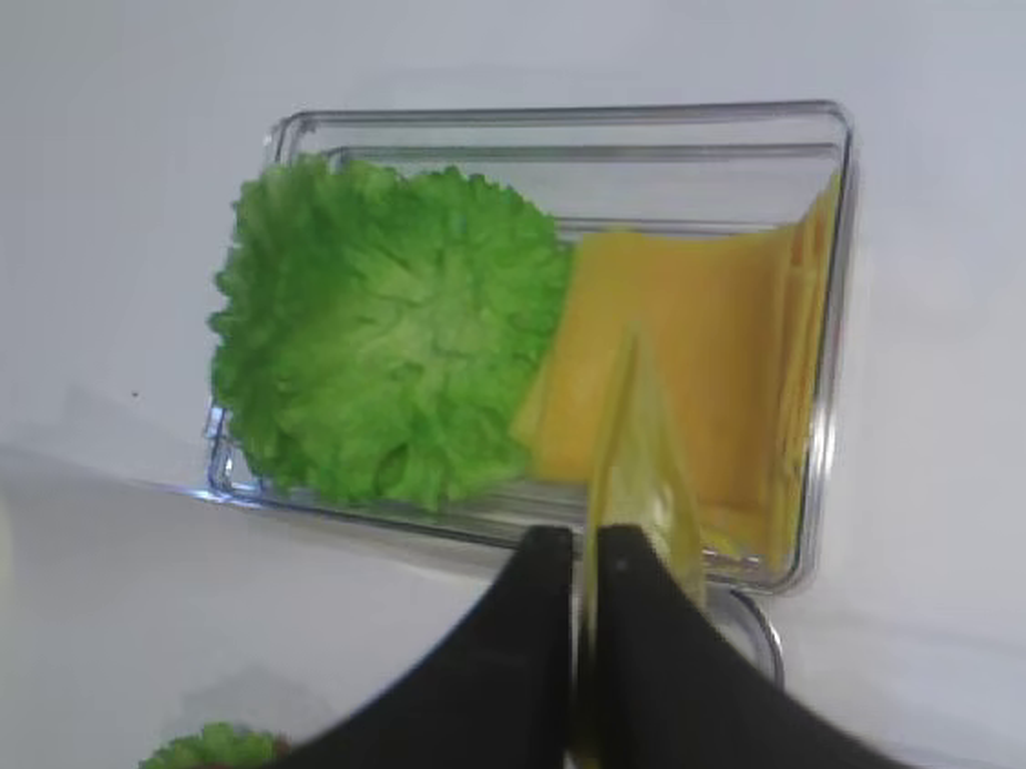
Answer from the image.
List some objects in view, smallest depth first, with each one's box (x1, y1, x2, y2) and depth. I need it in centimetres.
1. green lettuce: [210, 157, 570, 508]; 31.3 cm
2. clear plastic tray: [208, 102, 851, 592]; 31.9 cm

